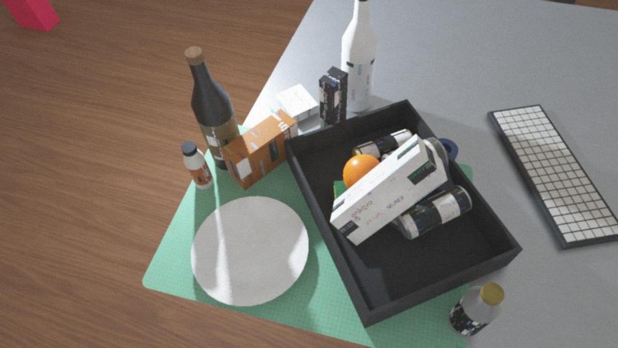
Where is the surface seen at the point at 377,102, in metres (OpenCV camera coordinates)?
(0.174, -0.181, 1.007)

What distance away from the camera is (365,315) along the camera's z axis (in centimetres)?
65.2

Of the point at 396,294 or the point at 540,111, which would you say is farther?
the point at 540,111

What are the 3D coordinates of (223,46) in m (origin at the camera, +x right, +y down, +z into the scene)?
(-0.479, -0.710, 2.216)

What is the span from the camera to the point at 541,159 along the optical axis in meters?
0.867

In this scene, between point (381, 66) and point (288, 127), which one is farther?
point (381, 66)

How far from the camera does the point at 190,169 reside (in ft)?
2.697

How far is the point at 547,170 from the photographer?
848 millimetres

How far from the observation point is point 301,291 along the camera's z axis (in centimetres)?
74.3

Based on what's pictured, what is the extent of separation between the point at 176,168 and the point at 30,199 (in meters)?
0.619

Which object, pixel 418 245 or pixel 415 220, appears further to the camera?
pixel 418 245

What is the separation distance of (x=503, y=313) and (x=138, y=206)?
1.416m

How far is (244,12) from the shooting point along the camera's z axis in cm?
239.2

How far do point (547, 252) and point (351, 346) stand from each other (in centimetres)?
75.3

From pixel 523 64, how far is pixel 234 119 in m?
0.787

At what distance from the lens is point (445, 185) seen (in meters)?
0.855

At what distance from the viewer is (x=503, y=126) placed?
3.027 feet
